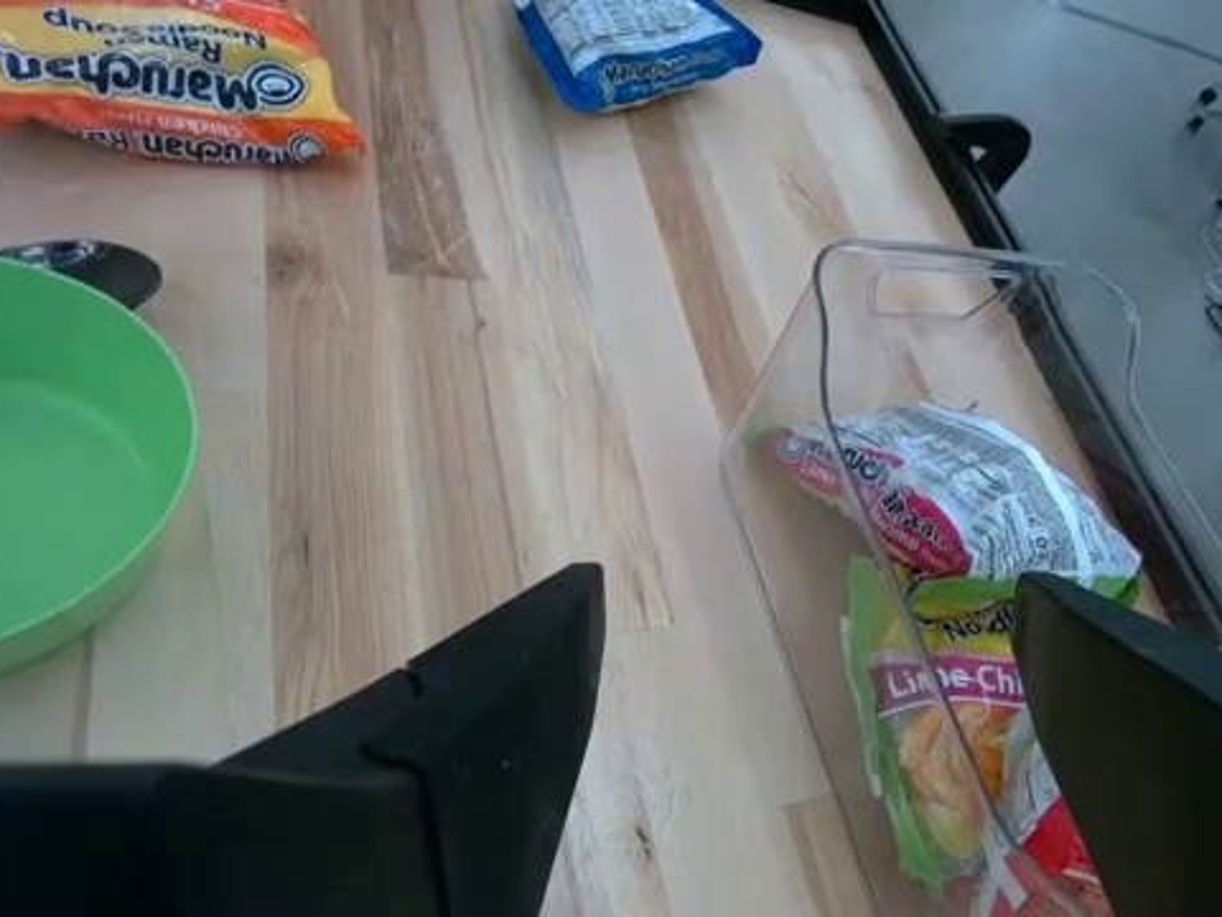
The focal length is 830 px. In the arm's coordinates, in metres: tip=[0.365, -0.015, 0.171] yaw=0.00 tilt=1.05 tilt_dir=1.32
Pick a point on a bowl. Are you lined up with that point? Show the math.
Bowl: pixel (59, 419)
Spot straight below the gripper: (527, 864)
Error right in the image ≈ -0.164 m
Error up in the image ≈ 0.112 m
Image right, in the arm's axes = (cos(yaw), sin(yaw)) = (cos(0.00), sin(0.00)) = (1.000, 0.000)
Image up, in the arm's axes = (-sin(yaw), cos(yaw)) = (0.000, 1.000)
Move = error right × image right + error up × image up = -0.164 × (1.000, 0.000) + 0.112 × (0.000, 1.000) = (-0.164, 0.112) m
Goal = tip + move = (0.365, -0.015) + (-0.164, 0.112) = (0.201, 0.097) m
Length of the move = √((-0.164)² + 0.112²) = 0.199 m
Lined up (within 0.02 m)? 0.199 ≥ 0.02, so no
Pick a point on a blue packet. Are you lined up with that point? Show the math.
Blue packet: pixel (625, 49)
Spot straight below the gripper: (527, 864)
Error right in the image ≈ -0.017 m, after correcting for the viewing angle (in raw pixels, the point is right of the landing spot)
Error up in the image ≈ 0.375 m
Image right, in the arm's axes = (cos(yaw), sin(yaw)) = (cos(0.00), sin(0.00)) = (1.000, 0.000)
Image up, in the arm's axes = (-sin(yaw), cos(yaw)) = (0.000, 1.000)
Move = error right × image right + error up × image up = -0.017 × (1.000, 0.000) + 0.375 × (0.000, 1.000) = (-0.017, 0.375) m
Goal = tip + move = (0.365, -0.015) + (-0.017, 0.375) = (0.348, 0.360) m
Length of the move = √((-0.017)² + 0.375²) = 0.375 m
Lined up (within 0.02 m)? 0.375 ≥ 0.02, so no
